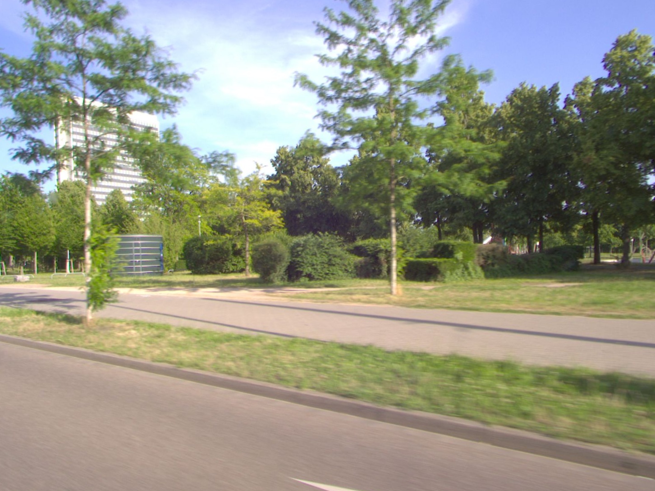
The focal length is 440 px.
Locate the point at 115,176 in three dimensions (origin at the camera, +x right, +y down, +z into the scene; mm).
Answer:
(-5101, -1596, 10697)

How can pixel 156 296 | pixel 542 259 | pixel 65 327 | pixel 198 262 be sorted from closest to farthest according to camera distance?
pixel 65 327
pixel 156 296
pixel 542 259
pixel 198 262

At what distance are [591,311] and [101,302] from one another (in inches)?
406

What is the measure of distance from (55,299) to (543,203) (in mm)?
24266

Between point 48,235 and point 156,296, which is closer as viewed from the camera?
point 156,296

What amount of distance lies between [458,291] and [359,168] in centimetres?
502

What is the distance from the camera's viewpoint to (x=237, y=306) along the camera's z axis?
11.6m

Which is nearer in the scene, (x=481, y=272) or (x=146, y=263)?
(x=481, y=272)

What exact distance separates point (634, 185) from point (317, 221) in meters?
31.1

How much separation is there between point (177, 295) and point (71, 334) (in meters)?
6.72

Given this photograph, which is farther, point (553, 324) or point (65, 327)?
point (65, 327)

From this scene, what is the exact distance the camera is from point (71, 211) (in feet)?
179

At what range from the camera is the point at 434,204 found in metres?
31.1

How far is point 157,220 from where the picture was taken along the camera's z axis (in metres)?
37.3

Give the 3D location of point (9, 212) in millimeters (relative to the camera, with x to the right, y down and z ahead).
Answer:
(-31369, -3107, 43679)

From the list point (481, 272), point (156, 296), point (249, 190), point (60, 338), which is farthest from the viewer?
point (249, 190)

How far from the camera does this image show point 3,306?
12654 mm

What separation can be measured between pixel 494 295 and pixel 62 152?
37.0 feet

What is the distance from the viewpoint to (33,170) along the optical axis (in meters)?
10.1

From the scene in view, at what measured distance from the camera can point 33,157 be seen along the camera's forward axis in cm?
983

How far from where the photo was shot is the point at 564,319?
8398 mm

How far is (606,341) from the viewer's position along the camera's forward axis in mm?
6504

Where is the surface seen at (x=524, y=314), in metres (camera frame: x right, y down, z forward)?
(4.18, 1.40, 9.35)
